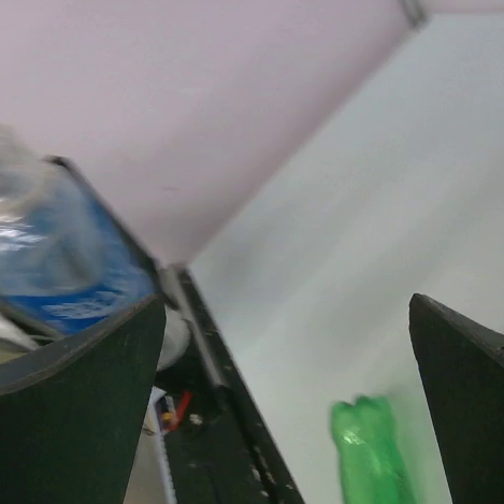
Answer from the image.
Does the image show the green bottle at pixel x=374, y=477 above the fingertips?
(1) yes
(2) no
2
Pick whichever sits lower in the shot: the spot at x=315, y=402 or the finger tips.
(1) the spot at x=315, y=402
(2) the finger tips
1
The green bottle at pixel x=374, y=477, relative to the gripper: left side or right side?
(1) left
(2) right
2
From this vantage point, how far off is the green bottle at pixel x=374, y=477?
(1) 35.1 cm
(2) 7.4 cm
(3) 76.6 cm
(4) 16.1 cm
1
